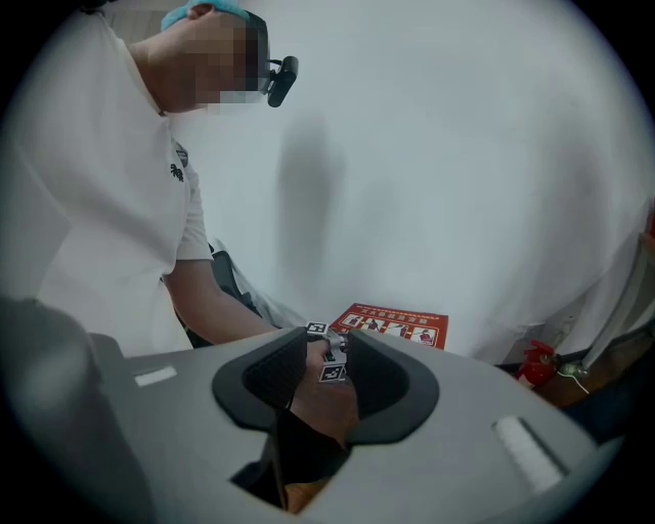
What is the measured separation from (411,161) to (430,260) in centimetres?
30.7

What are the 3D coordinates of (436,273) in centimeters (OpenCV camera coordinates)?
(35.4, 4.5, 44.6)

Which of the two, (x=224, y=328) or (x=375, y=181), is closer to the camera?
(x=224, y=328)

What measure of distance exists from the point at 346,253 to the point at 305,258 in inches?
7.38

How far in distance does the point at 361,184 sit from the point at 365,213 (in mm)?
93

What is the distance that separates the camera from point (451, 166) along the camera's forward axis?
0.324 m

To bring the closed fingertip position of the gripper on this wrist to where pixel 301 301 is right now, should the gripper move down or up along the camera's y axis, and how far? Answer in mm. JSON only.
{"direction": "down", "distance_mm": 160}

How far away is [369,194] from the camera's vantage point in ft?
1.503

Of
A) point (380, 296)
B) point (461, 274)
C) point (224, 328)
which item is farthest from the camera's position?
point (380, 296)

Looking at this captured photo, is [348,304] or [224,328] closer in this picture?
[224,328]

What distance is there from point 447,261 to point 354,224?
1.076ft

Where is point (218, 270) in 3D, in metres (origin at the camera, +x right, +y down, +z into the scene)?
(-0.680, 0.065, 0.840)

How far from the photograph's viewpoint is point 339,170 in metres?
0.466

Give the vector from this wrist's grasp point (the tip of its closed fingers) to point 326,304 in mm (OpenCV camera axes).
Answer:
(1, 155, 601)

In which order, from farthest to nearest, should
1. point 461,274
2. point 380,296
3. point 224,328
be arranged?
point 380,296, point 461,274, point 224,328

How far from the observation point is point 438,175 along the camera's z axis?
352 mm

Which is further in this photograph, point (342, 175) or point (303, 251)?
point (303, 251)

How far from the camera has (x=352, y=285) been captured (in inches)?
24.10

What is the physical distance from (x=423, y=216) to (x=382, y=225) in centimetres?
13.0

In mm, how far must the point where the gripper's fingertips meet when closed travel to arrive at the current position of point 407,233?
450

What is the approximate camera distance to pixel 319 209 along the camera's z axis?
0.545 m

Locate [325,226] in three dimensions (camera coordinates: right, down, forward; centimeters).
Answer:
(-0.9, -12.3, 56.0)

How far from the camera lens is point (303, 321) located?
0.832m

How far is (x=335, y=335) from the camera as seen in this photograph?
14.72 inches

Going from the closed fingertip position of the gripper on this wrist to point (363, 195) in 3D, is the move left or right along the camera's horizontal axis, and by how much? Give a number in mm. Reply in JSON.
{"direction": "right", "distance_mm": 120}

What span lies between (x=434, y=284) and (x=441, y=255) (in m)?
0.103

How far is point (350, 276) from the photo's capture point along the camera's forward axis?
599mm
